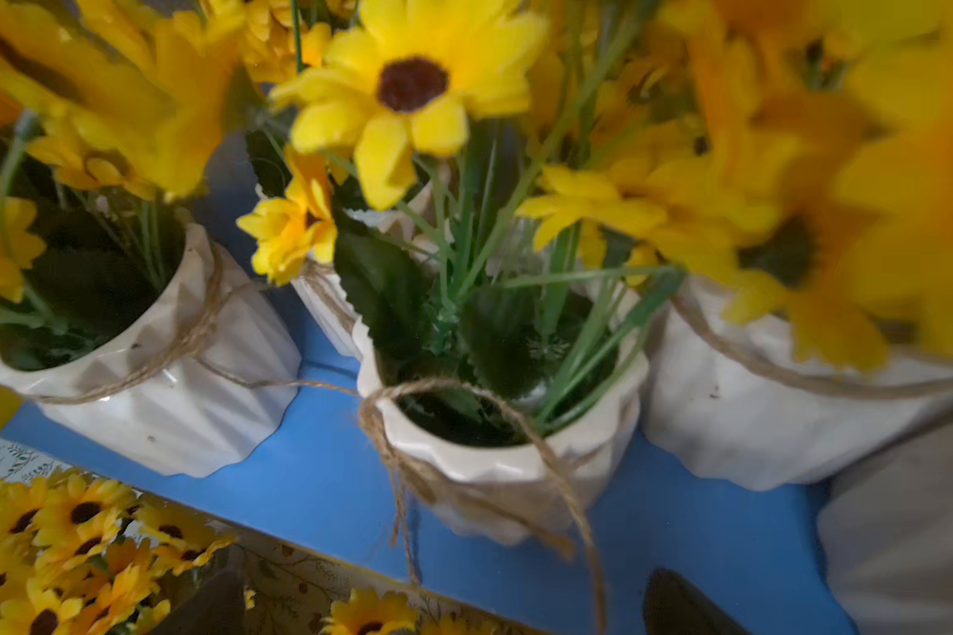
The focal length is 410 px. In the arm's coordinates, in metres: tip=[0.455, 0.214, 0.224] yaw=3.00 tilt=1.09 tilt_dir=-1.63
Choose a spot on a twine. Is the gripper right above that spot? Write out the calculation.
Twine: at (814, 384)
Spot straight below the gripper: (482, 627)
Gap right in the image ≈ 0.093 m
Gap up in the image ≈ 0.044 m
Image right, in the arm's axes = (cos(yaw), sin(yaw)) = (cos(3.00), sin(3.00)) = (-0.990, 0.141)
Image up, in the arm's axes = (-sin(yaw), cos(yaw)) = (-0.141, -0.990)
Move = gap right · image right + gap up · image up = 0.093 · (-0.990, 0.141) + 0.044 · (-0.141, -0.990) = (-0.098, -0.030) m
New position = tip + move = (0.455, 0.214) + (-0.098, -0.030) = (0.357, 0.184) m
Distance to move = √((-0.098)² + (-0.030)²) = 0.102 m
Lined up (within 0.02 m)? 0.102 ≥ 0.02, so no
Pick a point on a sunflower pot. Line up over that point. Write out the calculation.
Sunflower pot: at (765, 424)
Spot straight below the gripper: (482, 627)
Gap right in the image ≈ 0.091 m
Gap up in the image ≈ 0.044 m
Image right, in the arm's axes = (cos(yaw), sin(yaw)) = (cos(3.00), sin(3.00)) = (-0.990, 0.141)
Image up, in the arm's axes = (-sin(yaw), cos(yaw)) = (-0.141, -0.990)
Move = gap right · image right + gap up · image up = 0.091 · (-0.990, 0.141) + 0.044 · (-0.141, -0.990) = (-0.096, -0.031) m
New position = tip + move = (0.455, 0.214) + (-0.096, -0.031) = (0.359, 0.183) m
Distance to move = √((-0.096)² + (-0.031)²) = 0.101 m
Lined up to begin with (within 0.02 m)? 0.101 ≥ 0.02, so no
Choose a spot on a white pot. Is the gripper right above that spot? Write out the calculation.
White pot: at (185, 422)
Spot straight below the gripper: (482, 627)
Gap right in the image ≈ -0.114 m
Gap up in the image ≈ 0.063 m
Image right, in the arm's axes = (cos(yaw), sin(yaw)) = (cos(3.00), sin(3.00)) = (-0.990, 0.141)
Image up, in the arm's axes = (-sin(yaw), cos(yaw)) = (-0.141, -0.990)
Move = gap right · image right + gap up · image up = -0.114 · (-0.990, 0.141) + 0.063 · (-0.141, -0.990) = (0.104, -0.078) m
New position = tip + move = (0.455, 0.214) + (0.104, -0.078) = (0.559, 0.136) m
Distance to move = √(0.104² + (-0.078)²) = 0.130 m
Lined up (within 0.02 m)? 0.130 ≥ 0.02, so no
